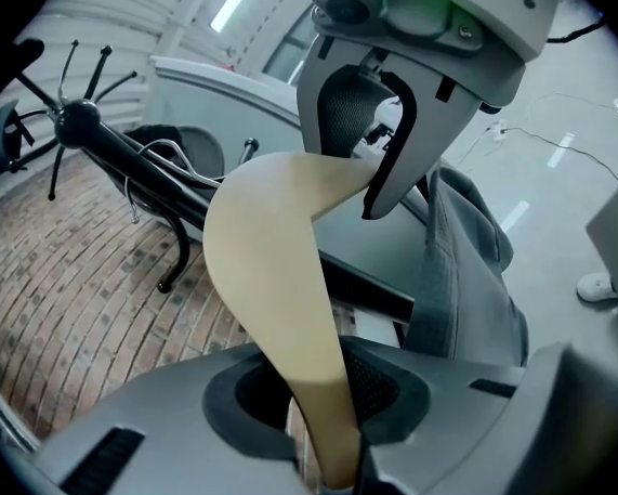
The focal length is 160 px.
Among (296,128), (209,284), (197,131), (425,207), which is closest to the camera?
(197,131)

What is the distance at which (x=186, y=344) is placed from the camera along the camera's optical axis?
1.188 ft

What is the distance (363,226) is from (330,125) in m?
0.452

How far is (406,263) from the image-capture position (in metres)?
0.603

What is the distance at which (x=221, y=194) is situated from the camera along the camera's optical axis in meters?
0.076

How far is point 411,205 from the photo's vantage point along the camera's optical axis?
45.5 cm

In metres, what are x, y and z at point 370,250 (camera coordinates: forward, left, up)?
(0.574, -0.225, -0.011)

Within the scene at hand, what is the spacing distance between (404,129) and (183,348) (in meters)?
0.602

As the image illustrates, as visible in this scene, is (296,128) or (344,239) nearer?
(296,128)

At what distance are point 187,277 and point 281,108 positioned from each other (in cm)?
59.7

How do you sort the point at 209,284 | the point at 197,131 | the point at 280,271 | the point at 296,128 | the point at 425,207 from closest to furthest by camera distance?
the point at 280,271
the point at 197,131
the point at 296,128
the point at 425,207
the point at 209,284

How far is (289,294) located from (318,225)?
46.5 centimetres

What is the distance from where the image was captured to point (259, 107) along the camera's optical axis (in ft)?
1.053

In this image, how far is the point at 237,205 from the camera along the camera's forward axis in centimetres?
6.3

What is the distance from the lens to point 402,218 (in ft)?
1.586

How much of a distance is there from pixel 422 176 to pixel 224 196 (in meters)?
0.103

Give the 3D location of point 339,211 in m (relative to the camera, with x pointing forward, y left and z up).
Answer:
(0.484, -0.091, 0.108)

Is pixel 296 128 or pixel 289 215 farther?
pixel 296 128

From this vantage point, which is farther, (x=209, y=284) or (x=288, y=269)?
(x=209, y=284)

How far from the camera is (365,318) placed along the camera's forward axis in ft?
2.809

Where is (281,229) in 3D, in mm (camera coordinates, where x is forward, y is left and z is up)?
(65, 11, 7)

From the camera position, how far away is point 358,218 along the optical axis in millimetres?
493

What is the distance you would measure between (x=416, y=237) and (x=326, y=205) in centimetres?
58.8
